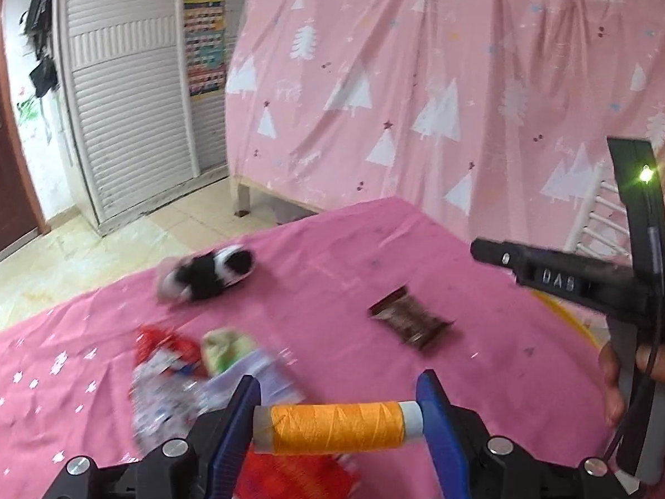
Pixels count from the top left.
Q: If a sheet slid horizontally across the camera's lens and covered the brown snack wrapper near (x=406, y=320) before the black-and-white sock near (x=209, y=276), which side did it come in from, left or right?
a: left
b: right
A: b
Q: To nest the black-and-white sock near (x=209, y=276) onto the brown snack wrapper near (x=406, y=320), which horizontal direction must the black-and-white sock near (x=209, y=276) move as the camera sees it: right or left?
a: left
b: right
A: b
